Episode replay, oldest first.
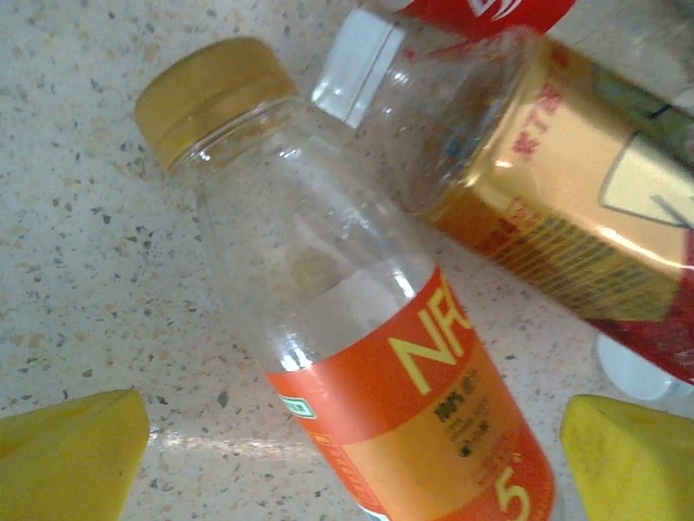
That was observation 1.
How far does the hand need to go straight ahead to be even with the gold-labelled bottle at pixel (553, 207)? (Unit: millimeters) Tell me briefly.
36 millimeters.
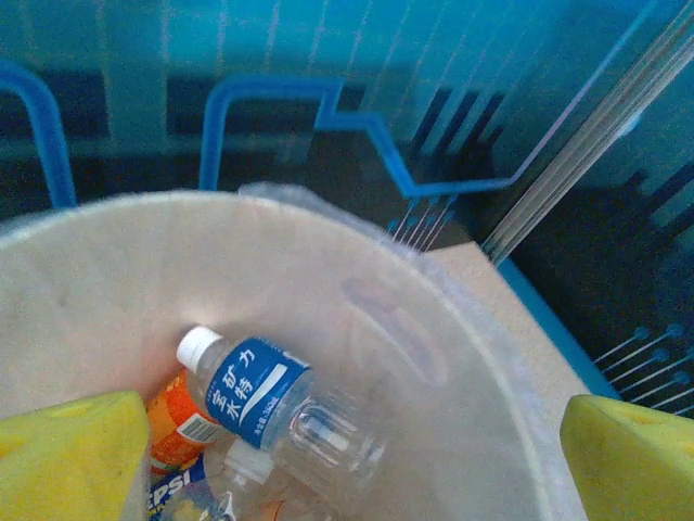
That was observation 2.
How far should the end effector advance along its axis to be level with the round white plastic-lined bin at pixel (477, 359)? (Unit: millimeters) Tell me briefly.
108 millimeters along the approach axis.
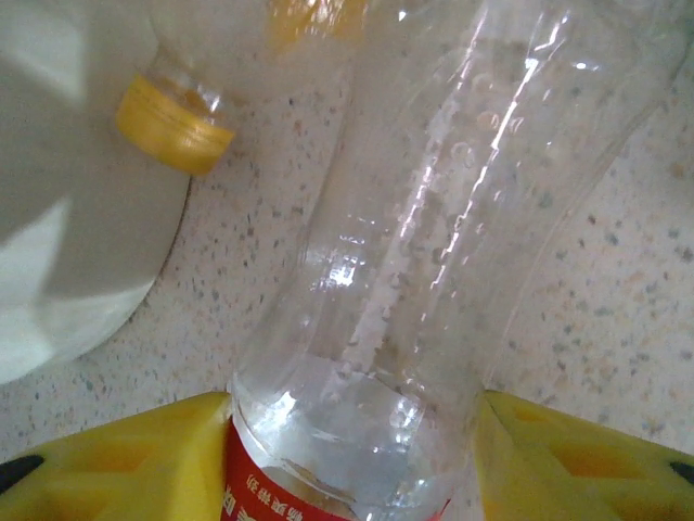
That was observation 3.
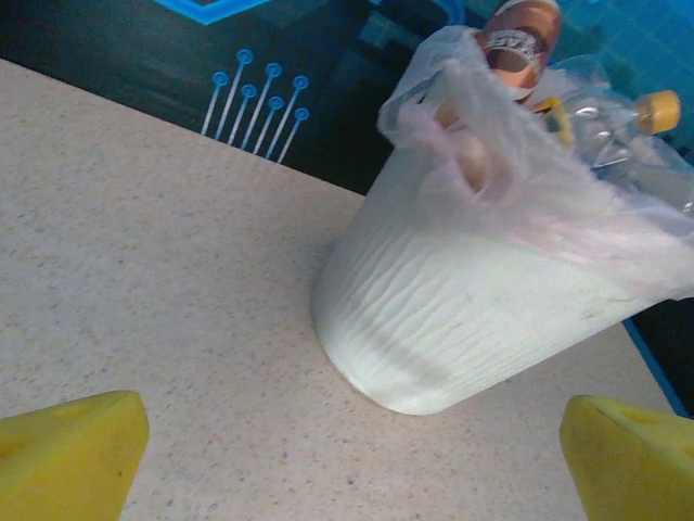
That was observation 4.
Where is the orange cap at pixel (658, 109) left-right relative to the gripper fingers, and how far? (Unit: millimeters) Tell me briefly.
226 millimeters to the right or so.
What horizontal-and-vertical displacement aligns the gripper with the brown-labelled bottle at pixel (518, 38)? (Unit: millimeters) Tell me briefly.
Approximately 120 millimeters to the right and 78 millimeters up.
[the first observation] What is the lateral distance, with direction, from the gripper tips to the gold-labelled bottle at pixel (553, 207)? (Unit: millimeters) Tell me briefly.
Something like 51 millimeters to the right.
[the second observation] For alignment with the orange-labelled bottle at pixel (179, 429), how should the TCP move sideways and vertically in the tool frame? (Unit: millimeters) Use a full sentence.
Move the gripper 128 millimeters to the left and 179 millimeters down.
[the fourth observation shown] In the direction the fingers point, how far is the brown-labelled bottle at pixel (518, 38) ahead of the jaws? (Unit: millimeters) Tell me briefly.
It's 282 millimeters.
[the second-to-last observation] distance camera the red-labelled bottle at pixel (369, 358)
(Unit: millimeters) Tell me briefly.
It's about 129 millimeters away.
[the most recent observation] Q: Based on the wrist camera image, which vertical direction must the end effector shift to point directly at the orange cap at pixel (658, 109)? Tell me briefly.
Shift up.
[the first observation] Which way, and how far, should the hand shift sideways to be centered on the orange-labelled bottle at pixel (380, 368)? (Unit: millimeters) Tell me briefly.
It's 6 millimeters to the right.
